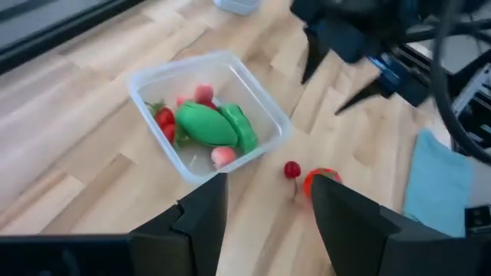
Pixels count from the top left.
> Is the robot's tool lined up with the tupperware at (264,103), allowing 40 millimetres of error? True or false?
true
> Advance the TCP 170 millimetres along its approach direction: would it remain short of the tupperware at (264,103)? True or false?
true
